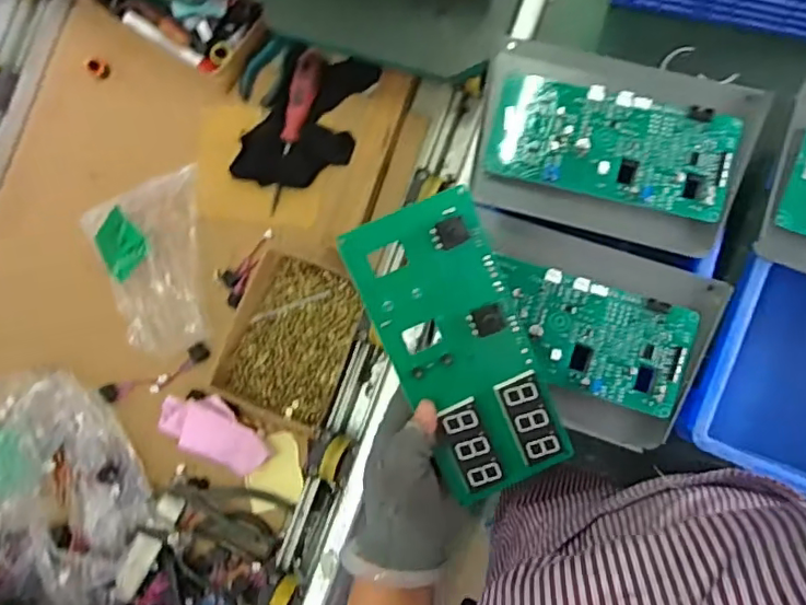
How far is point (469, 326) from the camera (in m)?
0.39
